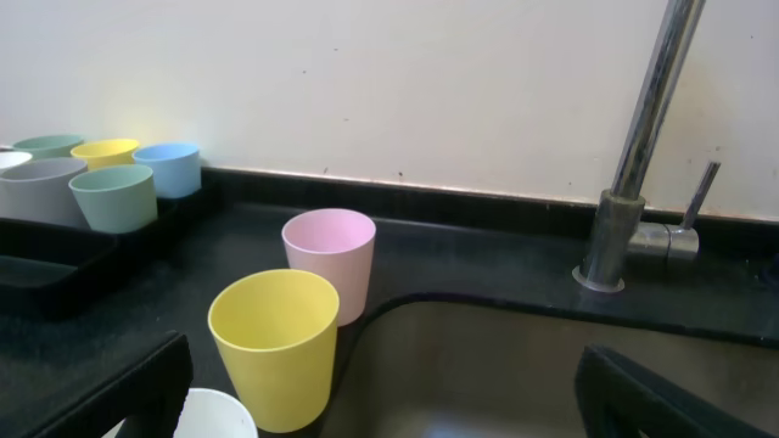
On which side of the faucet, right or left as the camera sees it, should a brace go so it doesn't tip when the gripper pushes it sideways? right
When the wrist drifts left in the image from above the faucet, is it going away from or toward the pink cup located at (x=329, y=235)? toward
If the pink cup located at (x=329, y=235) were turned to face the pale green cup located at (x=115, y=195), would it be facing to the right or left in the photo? left
